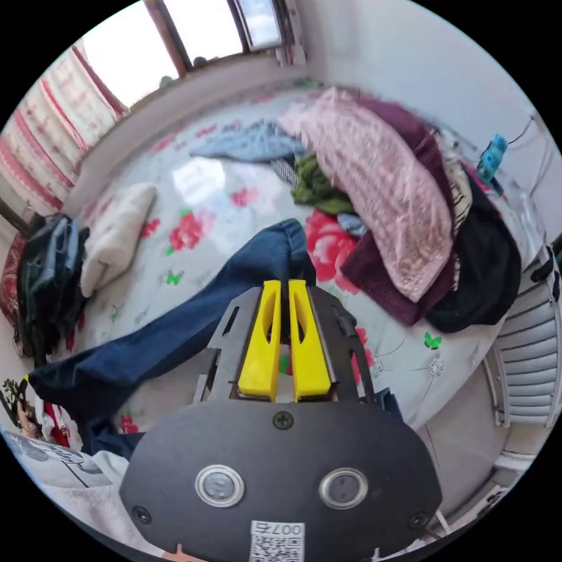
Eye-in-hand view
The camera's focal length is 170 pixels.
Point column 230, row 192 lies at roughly 0.456 m from the camera.
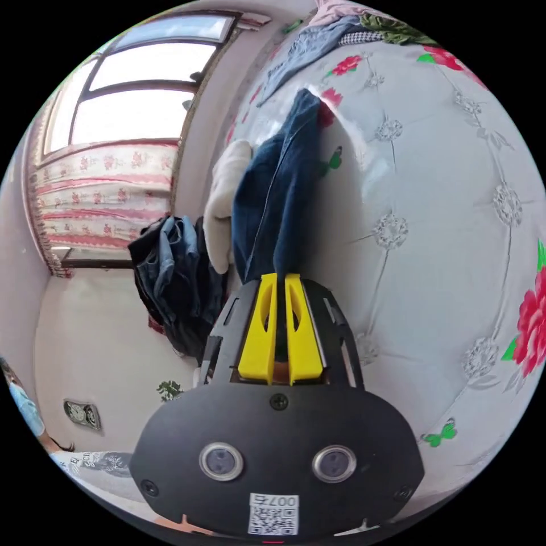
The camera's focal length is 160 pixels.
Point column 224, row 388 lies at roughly 0.048 m from the camera.
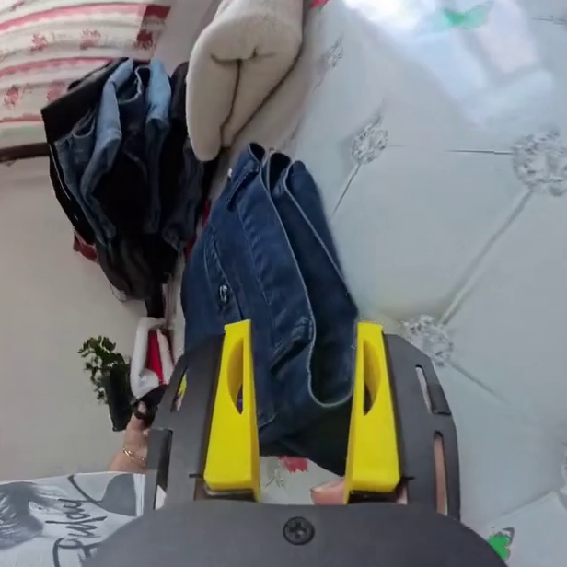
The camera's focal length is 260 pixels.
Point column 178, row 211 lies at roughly 0.632 m from the camera.
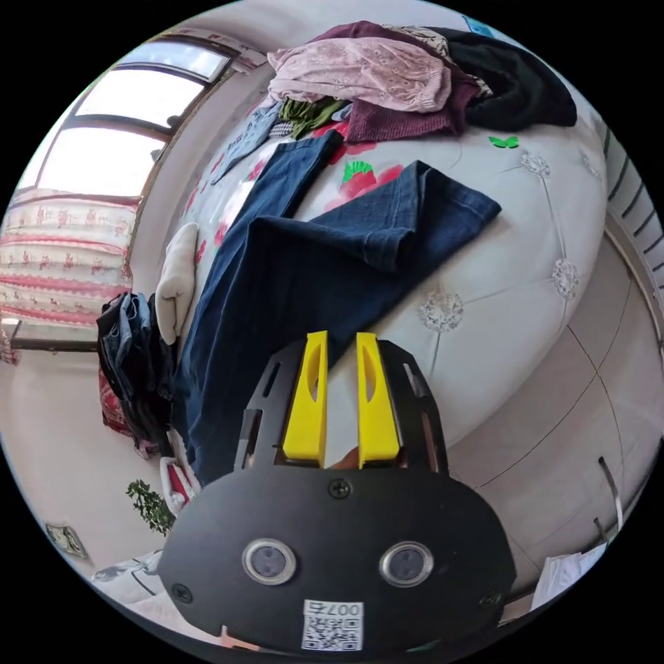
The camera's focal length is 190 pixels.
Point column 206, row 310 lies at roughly 0.364 m from the camera.
